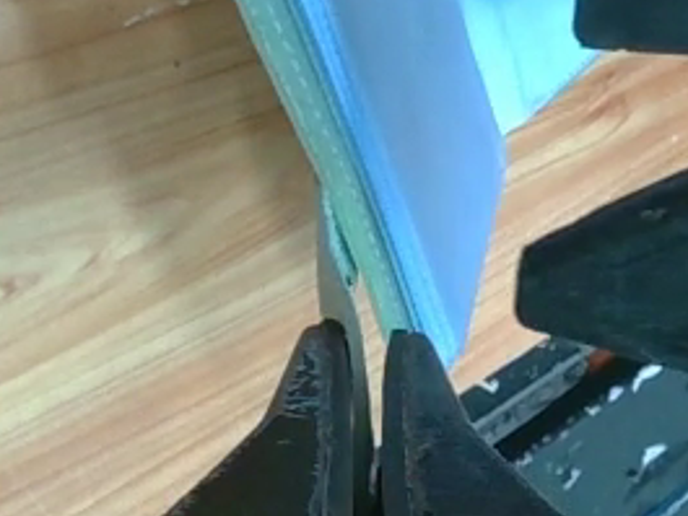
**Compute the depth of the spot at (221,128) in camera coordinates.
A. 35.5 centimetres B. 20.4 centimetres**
B

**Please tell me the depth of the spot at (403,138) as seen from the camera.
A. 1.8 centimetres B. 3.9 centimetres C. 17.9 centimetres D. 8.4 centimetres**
C

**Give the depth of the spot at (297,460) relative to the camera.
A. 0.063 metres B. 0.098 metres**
B

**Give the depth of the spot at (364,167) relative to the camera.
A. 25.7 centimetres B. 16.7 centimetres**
B

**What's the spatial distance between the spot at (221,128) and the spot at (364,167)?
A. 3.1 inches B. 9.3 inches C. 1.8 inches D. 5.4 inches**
C

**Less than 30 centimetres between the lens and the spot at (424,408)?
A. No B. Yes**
B

